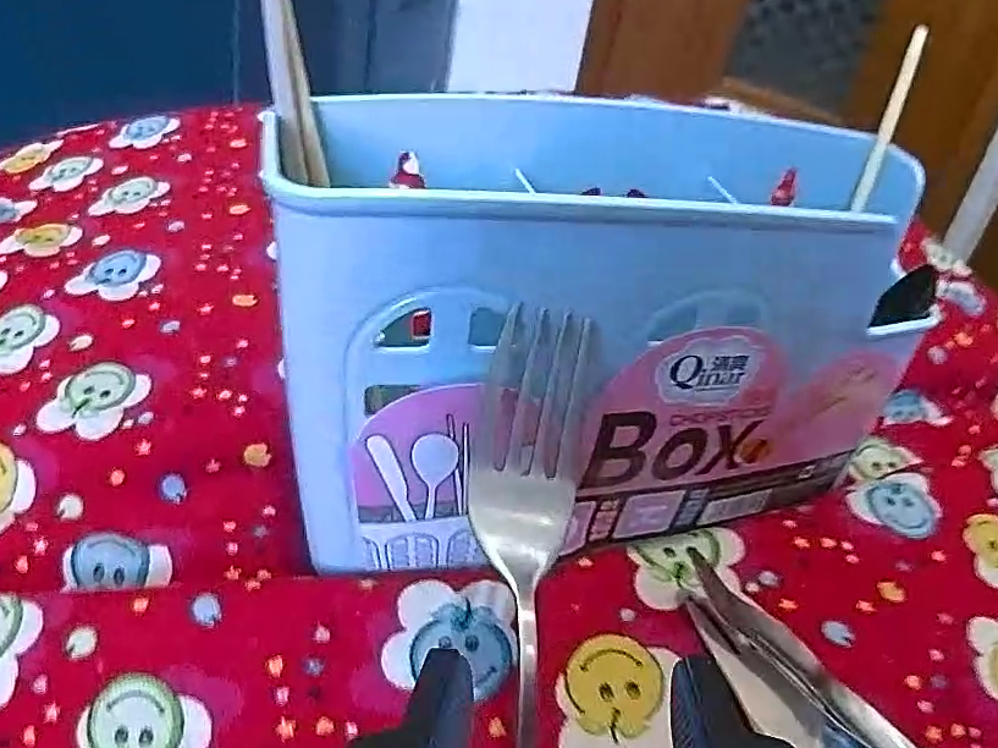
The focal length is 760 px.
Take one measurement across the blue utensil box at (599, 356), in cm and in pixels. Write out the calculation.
Physical size: about 12.4 cm
Edge pixels: (589, 99), (607, 539)
Apparent size = sqrt((607 - 589)^2 + (539 - 99)^2) = 440 px
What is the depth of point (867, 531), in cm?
24.2
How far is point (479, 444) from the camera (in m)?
0.163
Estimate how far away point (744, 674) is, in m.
0.191
